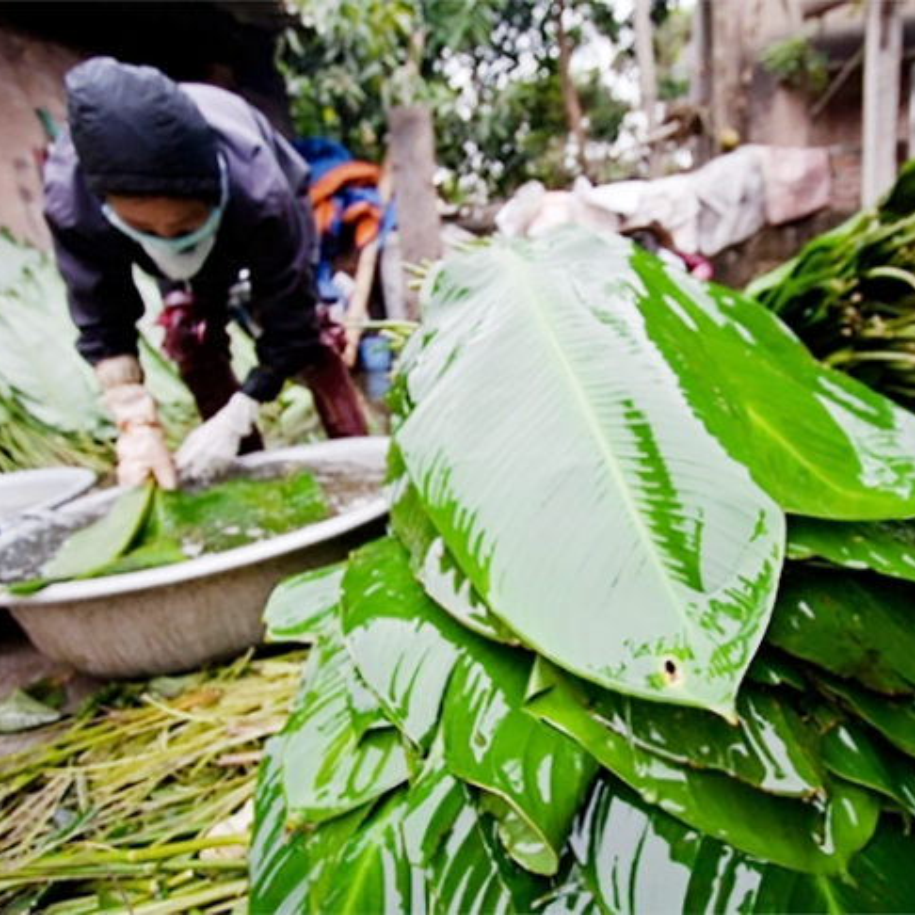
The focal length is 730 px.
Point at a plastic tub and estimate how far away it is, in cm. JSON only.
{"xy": [187, 588], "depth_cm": 100.8}
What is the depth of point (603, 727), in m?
0.633
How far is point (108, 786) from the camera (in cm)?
88.5
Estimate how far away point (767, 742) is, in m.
0.620
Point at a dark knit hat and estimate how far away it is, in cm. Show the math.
Location: (140, 132)
Edges: (66, 74), (219, 196)
Span in the image = sqrt((219 - 66)^2 + (196 - 74)^2) = 196 px
Actual span ≈ 31.0 cm
Depth = focal length * actual span / span in the image = 730 * 31.0 / 196 = 115.5 cm
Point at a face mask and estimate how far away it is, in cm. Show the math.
Location: (183, 245)
Edges: (144, 251), (219, 224)
Span in the image = sqrt((219 - 144)^2 + (251 - 224)^2) = 80 px
Actual span ≈ 15.5 cm
Depth = focal length * actual span / span in the image = 730 * 15.5 / 80 = 141.4 cm
